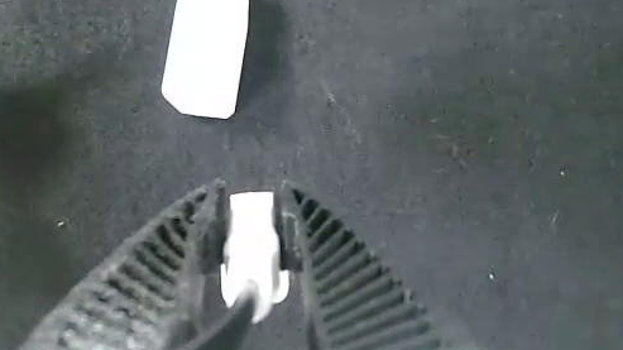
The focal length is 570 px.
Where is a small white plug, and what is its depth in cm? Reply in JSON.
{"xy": [250, 262], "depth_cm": 11.6}
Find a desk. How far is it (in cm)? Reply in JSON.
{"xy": [498, 22], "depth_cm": 19.8}
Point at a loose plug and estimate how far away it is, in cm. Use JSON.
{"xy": [207, 48], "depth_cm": 19.3}
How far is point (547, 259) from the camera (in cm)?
18.8
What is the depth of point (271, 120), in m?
0.205
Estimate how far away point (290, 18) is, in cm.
20.8
